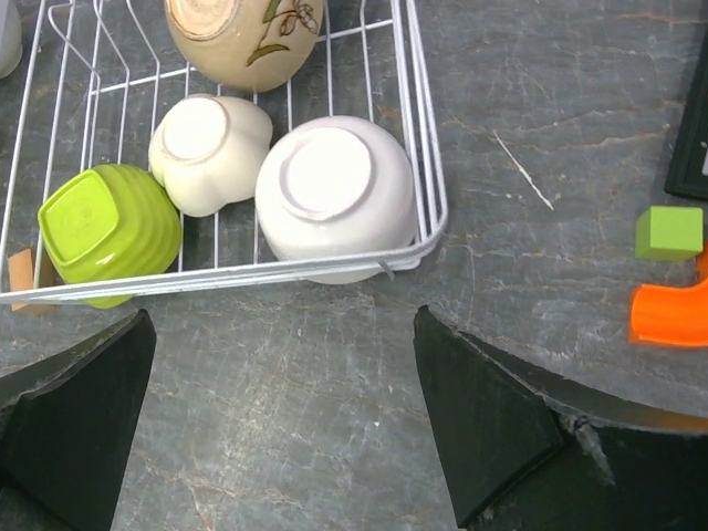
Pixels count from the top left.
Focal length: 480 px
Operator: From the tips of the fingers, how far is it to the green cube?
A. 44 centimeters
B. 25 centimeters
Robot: B. 25 centimeters
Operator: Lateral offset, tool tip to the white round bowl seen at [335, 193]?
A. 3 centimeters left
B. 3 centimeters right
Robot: B. 3 centimeters right
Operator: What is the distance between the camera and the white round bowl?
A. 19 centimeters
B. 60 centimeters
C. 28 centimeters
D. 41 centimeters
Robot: C. 28 centimeters
